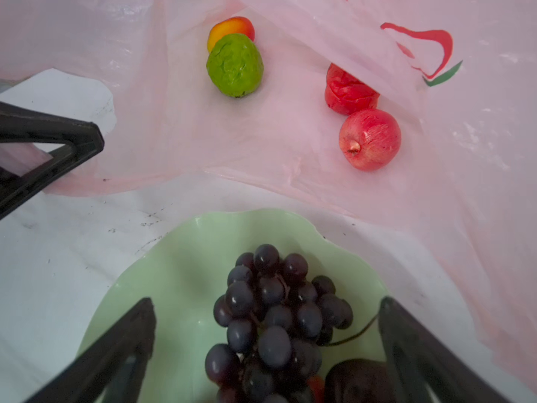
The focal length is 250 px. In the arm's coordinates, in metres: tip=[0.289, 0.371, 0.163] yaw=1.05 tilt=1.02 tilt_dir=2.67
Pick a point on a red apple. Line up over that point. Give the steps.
Red apple: pixel (370, 138)
Where the gripper would land: (270, 321)
Offset right in the picture ~ 0.098 m
Offset up in the picture ~ 0.141 m
Picture right, in the arm's axes = (cos(yaw), sin(yaw)) = (cos(1.05), sin(1.05)) = (0.498, 0.867)
Picture up, in the arm's axes = (-sin(yaw), cos(yaw)) = (-0.867, 0.498)
Move = offset right * picture right + offset up * picture up = 0.098 * (0.498, 0.867) + 0.141 * (-0.867, 0.498) = (-0.073, 0.155) m
Target = tip + move = (0.289, 0.371) + (-0.073, 0.155) = (0.216, 0.526) m
Length of the move = sqrt((-0.073)**2 + 0.155**2) = 0.171 m
Lined up before moving (within 0.02 m)? 0.171 >= 0.02, so no
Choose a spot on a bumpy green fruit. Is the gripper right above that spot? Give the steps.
Bumpy green fruit: pixel (235, 64)
Where the gripper would land: (270, 321)
Offset right in the picture ~ -0.039 m
Offset up in the picture ~ 0.258 m
Picture right, in the arm's axes = (cos(yaw), sin(yaw)) = (cos(1.05), sin(1.05)) = (0.498, 0.867)
Picture up, in the arm's axes = (-sin(yaw), cos(yaw)) = (-0.867, 0.498)
Move = offset right * picture right + offset up * picture up = -0.039 * (0.498, 0.867) + 0.258 * (-0.867, 0.498) = (-0.243, 0.095) m
Target = tip + move = (0.289, 0.371) + (-0.243, 0.095) = (0.046, 0.466) m
Length of the move = sqrt((-0.243)**2 + 0.095**2) = 0.261 m
Lined up (within 0.02 m)? 0.261 >= 0.02, so no
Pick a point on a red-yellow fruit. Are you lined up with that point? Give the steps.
Red-yellow fruit: pixel (231, 27)
Where the gripper would land: (270, 321)
Offset right in the picture ~ -0.047 m
Offset up in the picture ~ 0.336 m
Picture right, in the arm's axes = (cos(yaw), sin(yaw)) = (cos(1.05), sin(1.05)) = (0.498, 0.867)
Picture up, in the arm's axes = (-sin(yaw), cos(yaw)) = (-0.867, 0.498)
Move = offset right * picture right + offset up * picture up = -0.047 * (0.498, 0.867) + 0.336 * (-0.867, 0.498) = (-0.315, 0.127) m
Target = tip + move = (0.289, 0.371) + (-0.315, 0.127) = (-0.026, 0.498) m
Length of the move = sqrt((-0.315)**2 + 0.127**2) = 0.340 m
Lined up (within 0.02 m)? 0.340 >= 0.02, so no
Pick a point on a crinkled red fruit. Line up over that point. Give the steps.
Crinkled red fruit: pixel (348, 89)
Where the gripper would land: (270, 321)
Offset right in the picture ~ 0.090 m
Offset up in the picture ~ 0.209 m
Picture right, in the arm's axes = (cos(yaw), sin(yaw)) = (cos(1.05), sin(1.05)) = (0.498, 0.867)
Picture up, in the arm's axes = (-sin(yaw), cos(yaw)) = (-0.867, 0.498)
Move = offset right * picture right + offset up * picture up = 0.090 * (0.498, 0.867) + 0.209 * (-0.867, 0.498) = (-0.136, 0.182) m
Target = tip + move = (0.289, 0.371) + (-0.136, 0.182) = (0.153, 0.553) m
Length of the move = sqrt((-0.136)**2 + 0.182**2) = 0.227 m
Lined up before moving (within 0.02 m)? 0.227 >= 0.02, so no
